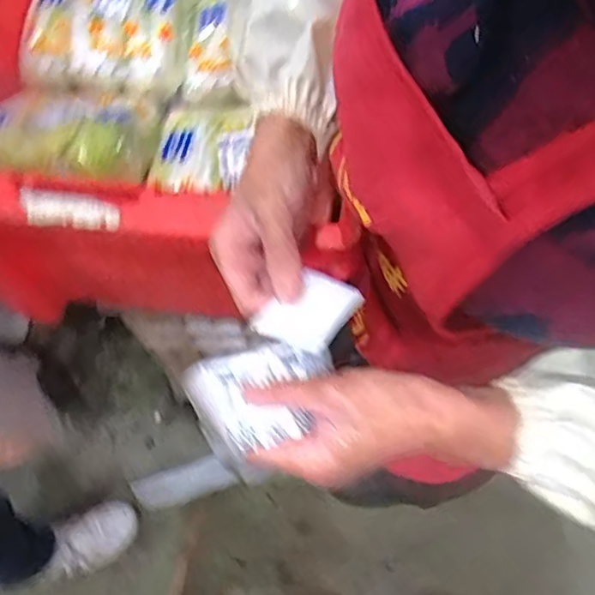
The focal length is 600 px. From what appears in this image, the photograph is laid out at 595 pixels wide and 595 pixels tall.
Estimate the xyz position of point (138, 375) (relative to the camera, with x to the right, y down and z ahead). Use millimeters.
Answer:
(-363, 179, 1365)

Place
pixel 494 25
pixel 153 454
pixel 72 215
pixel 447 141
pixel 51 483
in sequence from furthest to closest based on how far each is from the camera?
pixel 153 454 → pixel 51 483 → pixel 72 215 → pixel 447 141 → pixel 494 25

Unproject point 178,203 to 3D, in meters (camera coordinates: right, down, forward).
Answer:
(-0.089, -0.070, 0.448)

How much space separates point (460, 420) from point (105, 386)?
111.8 cm

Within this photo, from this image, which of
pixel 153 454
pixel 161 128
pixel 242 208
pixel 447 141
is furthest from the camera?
pixel 153 454

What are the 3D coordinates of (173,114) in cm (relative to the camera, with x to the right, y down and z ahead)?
(-12.8, -18.9, 61.8)

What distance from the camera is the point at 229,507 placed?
1.20m

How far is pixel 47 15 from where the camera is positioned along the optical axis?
654mm

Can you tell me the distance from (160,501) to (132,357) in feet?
1.08

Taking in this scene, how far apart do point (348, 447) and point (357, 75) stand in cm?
19.4

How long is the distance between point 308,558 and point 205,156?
0.86 metres

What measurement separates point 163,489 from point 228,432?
36.63 inches

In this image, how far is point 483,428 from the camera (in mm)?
329

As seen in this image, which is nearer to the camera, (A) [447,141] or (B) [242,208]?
(A) [447,141]

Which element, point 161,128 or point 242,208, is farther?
point 161,128

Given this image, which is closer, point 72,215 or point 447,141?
point 447,141

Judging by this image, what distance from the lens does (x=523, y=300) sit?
0.27m

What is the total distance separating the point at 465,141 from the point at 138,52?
1.627ft

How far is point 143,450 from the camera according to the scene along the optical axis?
1246mm

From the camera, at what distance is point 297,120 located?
0.38 metres

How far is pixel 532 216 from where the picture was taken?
0.23 meters

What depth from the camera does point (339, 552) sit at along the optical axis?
1.14 m

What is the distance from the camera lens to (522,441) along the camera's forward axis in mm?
332
